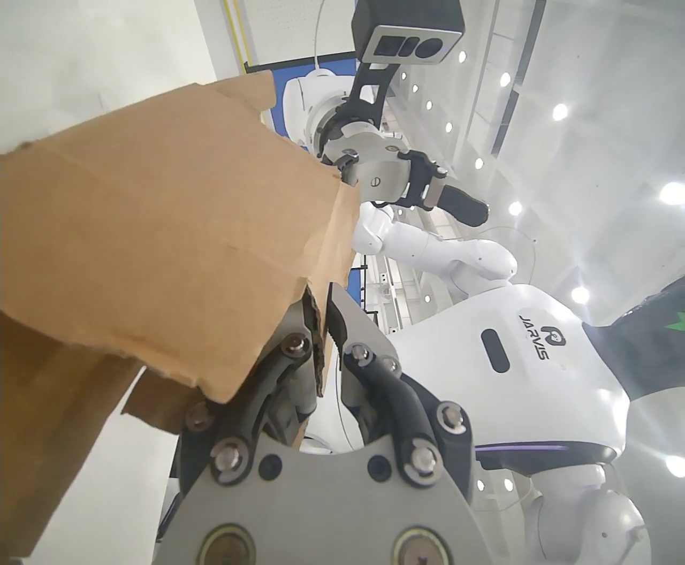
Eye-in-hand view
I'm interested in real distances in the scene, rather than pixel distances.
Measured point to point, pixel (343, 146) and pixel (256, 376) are 20.5 cm apart.
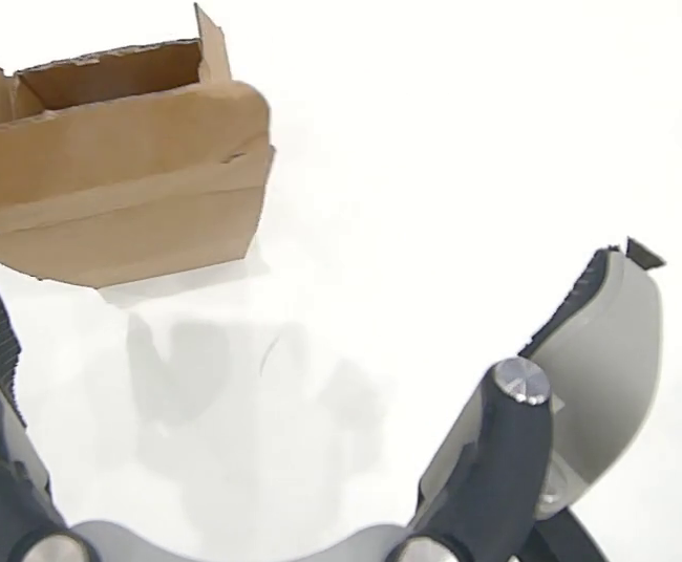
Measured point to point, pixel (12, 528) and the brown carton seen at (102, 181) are 6.3 cm apart.
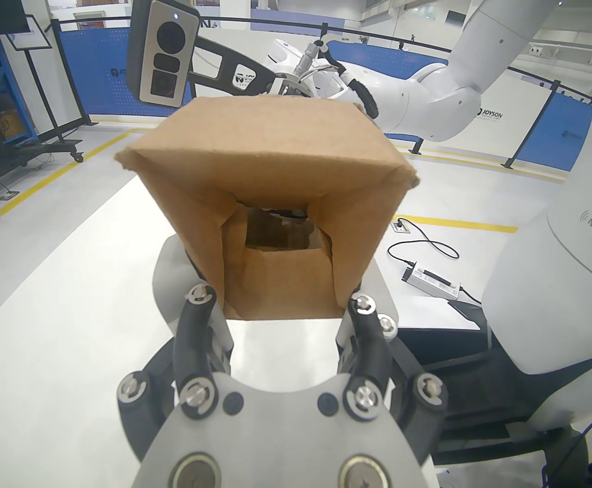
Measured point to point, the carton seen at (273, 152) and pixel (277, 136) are 1.2 cm apart.
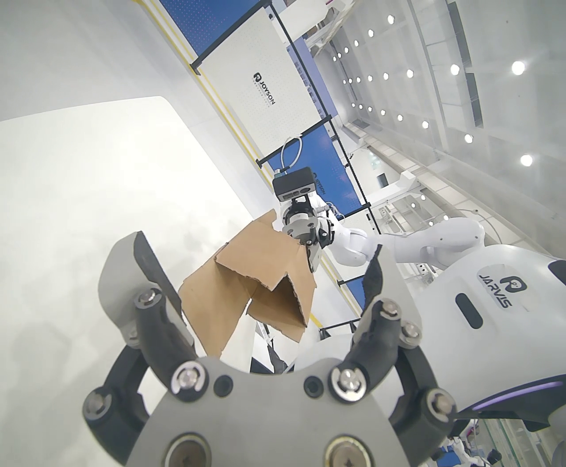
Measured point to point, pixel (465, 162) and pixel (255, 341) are 608.6 cm apart.
